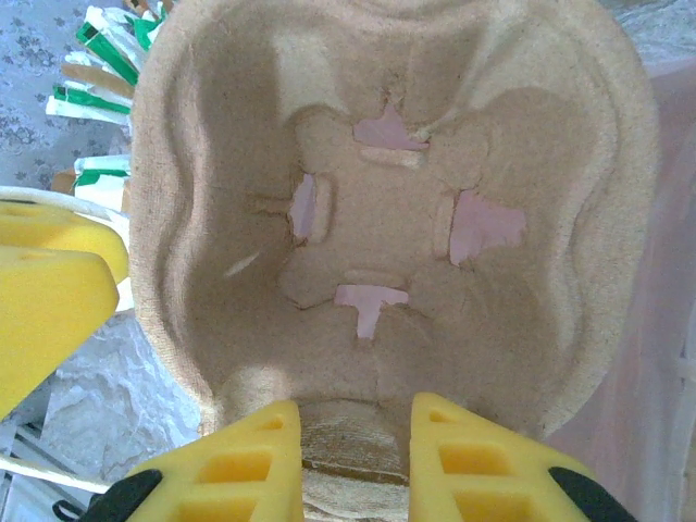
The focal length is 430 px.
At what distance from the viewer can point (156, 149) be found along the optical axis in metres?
0.09

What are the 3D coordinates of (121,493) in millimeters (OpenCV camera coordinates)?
(-32, 32, 58)

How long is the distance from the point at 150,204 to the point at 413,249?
72 millimetres

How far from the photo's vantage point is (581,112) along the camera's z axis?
0.08 metres

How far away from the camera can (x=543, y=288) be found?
8.9 cm

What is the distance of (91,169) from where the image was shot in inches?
11.75

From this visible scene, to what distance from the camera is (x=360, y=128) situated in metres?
0.12

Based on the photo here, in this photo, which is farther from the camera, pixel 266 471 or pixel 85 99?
pixel 85 99

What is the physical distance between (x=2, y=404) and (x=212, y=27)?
86 millimetres

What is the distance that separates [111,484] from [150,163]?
0.60 meters

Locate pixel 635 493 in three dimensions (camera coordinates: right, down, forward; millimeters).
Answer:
(196, 159, 288)

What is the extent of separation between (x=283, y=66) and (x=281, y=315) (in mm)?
62

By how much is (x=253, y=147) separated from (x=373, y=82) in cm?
3.3

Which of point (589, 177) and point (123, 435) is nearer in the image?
point (589, 177)

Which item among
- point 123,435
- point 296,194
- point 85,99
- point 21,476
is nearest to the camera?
point 296,194

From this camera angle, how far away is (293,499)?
0.200 ft

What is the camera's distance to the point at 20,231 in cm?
11.2

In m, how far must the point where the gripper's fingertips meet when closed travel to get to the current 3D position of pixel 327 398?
0.008

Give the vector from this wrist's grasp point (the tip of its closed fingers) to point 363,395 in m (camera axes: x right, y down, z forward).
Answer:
(0.002, -0.006, 0.001)

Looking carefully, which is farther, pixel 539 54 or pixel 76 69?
pixel 76 69

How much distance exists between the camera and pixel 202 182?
9.3 centimetres

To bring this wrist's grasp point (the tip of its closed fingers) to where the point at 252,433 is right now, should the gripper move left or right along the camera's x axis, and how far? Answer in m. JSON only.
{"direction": "left", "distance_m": 0.018}

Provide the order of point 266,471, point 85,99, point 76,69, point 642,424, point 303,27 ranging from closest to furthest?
point 266,471
point 303,27
point 76,69
point 642,424
point 85,99

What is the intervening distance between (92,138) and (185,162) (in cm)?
72.2

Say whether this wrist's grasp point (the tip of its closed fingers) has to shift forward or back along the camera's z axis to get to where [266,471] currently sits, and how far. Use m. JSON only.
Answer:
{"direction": "back", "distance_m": 0.024}

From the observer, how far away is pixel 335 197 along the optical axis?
124 millimetres

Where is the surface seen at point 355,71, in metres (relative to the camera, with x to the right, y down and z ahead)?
(0.001, -0.045, 0.100)
